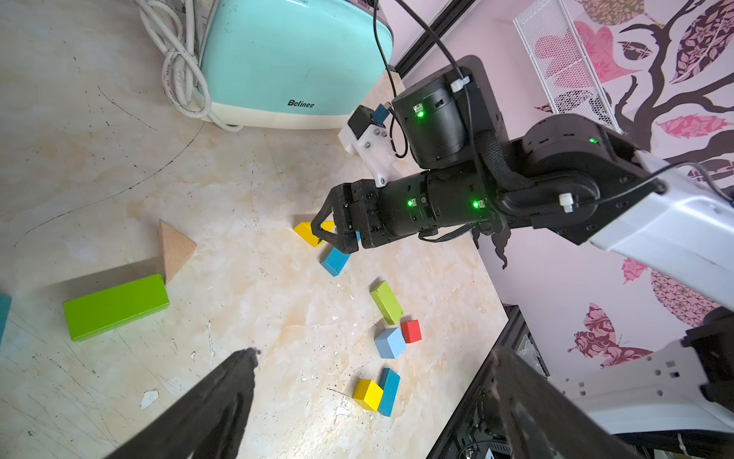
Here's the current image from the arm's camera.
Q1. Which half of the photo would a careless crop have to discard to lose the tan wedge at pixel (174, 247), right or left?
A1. Left

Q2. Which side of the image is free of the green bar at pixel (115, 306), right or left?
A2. Right

